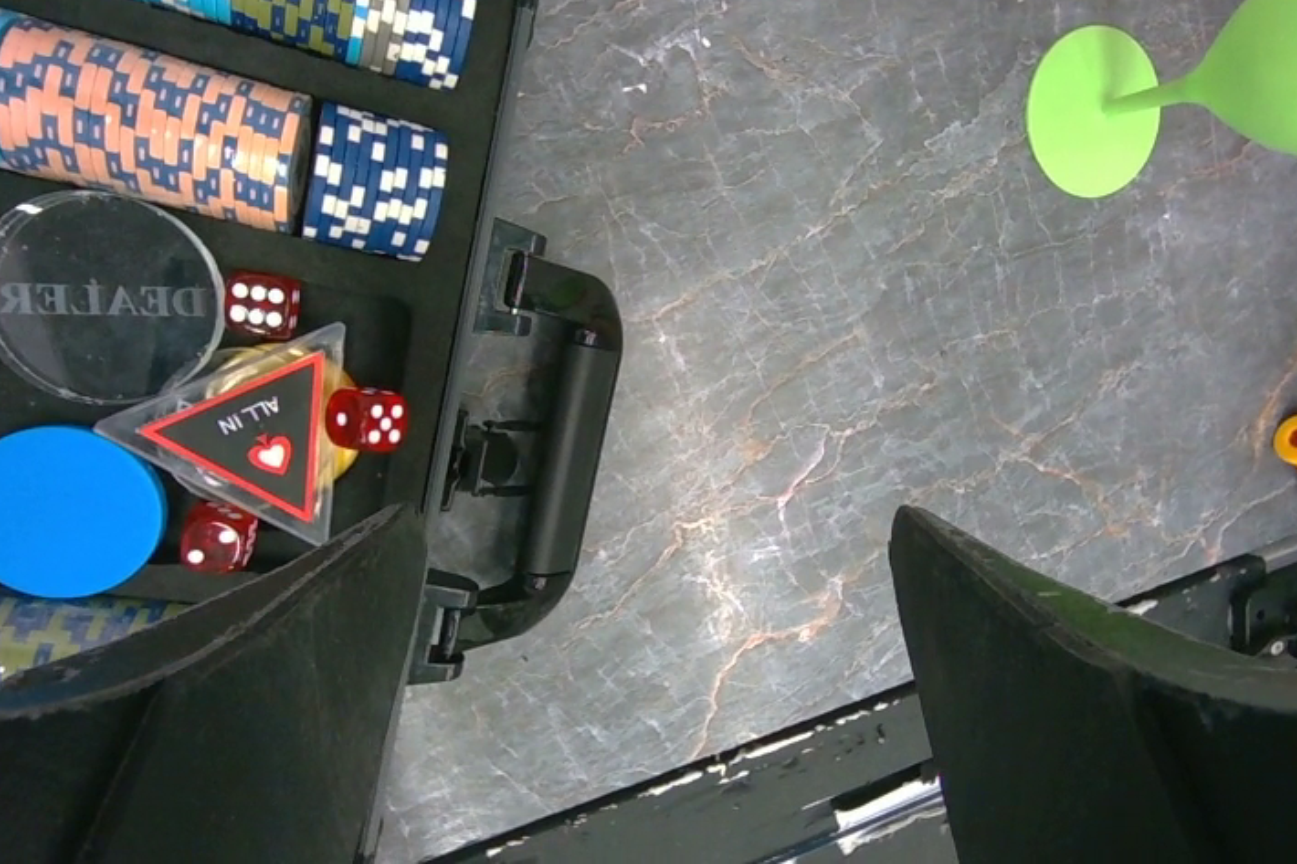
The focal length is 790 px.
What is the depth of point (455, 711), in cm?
32.2
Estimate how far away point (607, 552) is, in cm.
32.9
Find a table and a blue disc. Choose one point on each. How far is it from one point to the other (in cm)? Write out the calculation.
Table: pixel (837, 316), depth ≈ 34.0 cm
Blue disc: pixel (57, 510), depth ≈ 21.8 cm
Difference in the image plane ≈ 25.3 cm
Depth difference = 34.0 - 21.8 = 12.2 cm
Distance = sqrt(difference in the image plane^2 + depth difference^2) = sqrt(25.3^2 + 12.2^2) = 28.1 cm
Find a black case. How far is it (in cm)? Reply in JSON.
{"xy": [490, 262], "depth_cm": 24.6}
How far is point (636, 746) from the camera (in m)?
0.347
